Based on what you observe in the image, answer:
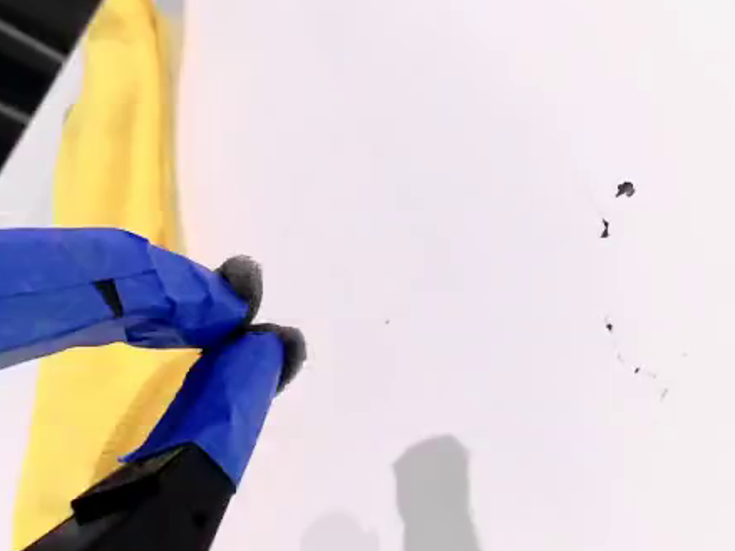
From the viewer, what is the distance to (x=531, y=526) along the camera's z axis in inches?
5.47

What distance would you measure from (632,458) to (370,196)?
0.104 meters

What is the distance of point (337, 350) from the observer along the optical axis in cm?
20.0

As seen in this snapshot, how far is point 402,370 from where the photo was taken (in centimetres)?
17.8

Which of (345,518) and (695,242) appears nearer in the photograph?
(695,242)

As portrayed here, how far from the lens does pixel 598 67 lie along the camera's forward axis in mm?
156

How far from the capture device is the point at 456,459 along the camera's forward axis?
158 mm

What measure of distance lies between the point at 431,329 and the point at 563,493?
0.165 feet

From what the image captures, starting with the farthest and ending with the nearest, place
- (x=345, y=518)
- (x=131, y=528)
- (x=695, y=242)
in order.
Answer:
(x=345, y=518), (x=695, y=242), (x=131, y=528)

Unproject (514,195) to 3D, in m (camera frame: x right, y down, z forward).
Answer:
(0.032, -0.017, 0.164)

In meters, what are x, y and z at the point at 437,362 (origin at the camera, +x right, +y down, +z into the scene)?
(0.016, 0.019, 0.169)

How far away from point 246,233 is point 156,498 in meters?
0.177

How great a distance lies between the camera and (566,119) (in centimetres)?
15.8

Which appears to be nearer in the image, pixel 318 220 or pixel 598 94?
pixel 598 94

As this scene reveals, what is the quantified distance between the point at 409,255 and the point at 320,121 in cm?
7.8

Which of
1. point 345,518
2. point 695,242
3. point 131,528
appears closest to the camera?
point 131,528

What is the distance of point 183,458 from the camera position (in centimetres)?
10.0

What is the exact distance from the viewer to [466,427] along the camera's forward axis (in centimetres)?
15.8

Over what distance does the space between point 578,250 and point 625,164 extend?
0.018 metres

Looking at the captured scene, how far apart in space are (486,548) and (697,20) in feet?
0.345

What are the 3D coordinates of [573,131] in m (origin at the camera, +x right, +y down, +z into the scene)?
(0.042, -0.029, 0.156)

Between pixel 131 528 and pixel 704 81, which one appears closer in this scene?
pixel 131 528

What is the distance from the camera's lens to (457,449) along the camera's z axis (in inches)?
6.23
